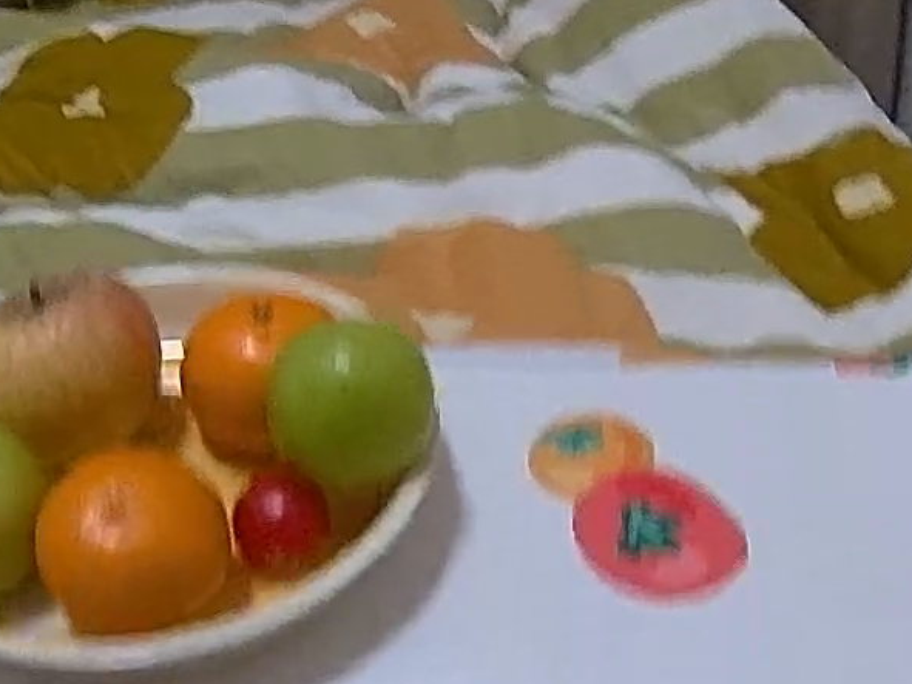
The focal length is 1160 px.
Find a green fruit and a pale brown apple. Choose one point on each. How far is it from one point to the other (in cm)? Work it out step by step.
Green fruit: at (354, 391), depth ≈ 34.3 cm
Pale brown apple: at (62, 363), depth ≈ 37.2 cm
Difference in the image plane ≈ 9.8 cm
Depth difference = 37.2 - 34.3 = 2.9 cm
Straight-line distance = √(difference in the image plane² + depth difference²) = √(9.8² + 2.9²) = 10.2 cm
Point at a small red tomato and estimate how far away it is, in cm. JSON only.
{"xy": [276, 524], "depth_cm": 35.6}
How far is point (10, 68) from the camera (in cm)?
110.4
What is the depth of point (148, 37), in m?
1.04
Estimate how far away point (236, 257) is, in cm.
85.4
